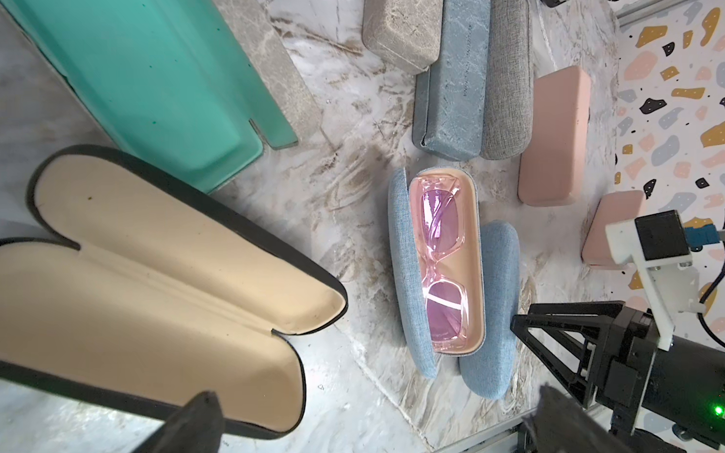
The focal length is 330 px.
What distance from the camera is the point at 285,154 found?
0.229 m

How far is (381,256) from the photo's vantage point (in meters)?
0.283

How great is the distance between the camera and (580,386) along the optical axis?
9.94 inches

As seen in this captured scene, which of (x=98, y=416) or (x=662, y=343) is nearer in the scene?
(x=98, y=416)

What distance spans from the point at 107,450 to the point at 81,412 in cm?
2.4

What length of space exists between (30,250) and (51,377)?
0.206ft

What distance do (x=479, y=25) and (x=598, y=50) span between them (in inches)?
18.49

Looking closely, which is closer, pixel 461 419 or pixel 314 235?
pixel 314 235

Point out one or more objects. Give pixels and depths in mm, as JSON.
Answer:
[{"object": "black case", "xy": [131, 290], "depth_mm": 180}]

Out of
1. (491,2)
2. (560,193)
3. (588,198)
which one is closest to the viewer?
(491,2)

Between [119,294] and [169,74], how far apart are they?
0.372 ft

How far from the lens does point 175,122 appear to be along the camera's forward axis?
0.617ft

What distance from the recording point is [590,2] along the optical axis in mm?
577

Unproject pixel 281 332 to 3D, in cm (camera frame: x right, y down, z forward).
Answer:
(-5.3, 6.6, 22.5)

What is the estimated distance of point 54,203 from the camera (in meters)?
0.151

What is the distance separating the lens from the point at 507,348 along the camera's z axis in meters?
0.317

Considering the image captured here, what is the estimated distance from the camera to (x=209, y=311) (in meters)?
0.201

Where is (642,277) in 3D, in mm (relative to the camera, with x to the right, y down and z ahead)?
(208, 35, 236)
